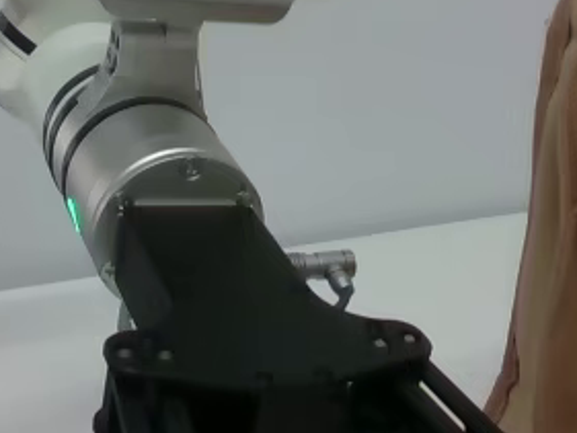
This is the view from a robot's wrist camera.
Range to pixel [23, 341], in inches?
28.1 in.

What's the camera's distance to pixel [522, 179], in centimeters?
87.7 cm.

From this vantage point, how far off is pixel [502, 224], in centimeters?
82.9 cm.

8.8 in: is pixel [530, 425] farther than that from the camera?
Yes.

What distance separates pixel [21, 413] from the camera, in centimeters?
62.1 cm.

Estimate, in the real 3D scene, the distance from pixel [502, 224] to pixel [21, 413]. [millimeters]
356 mm.

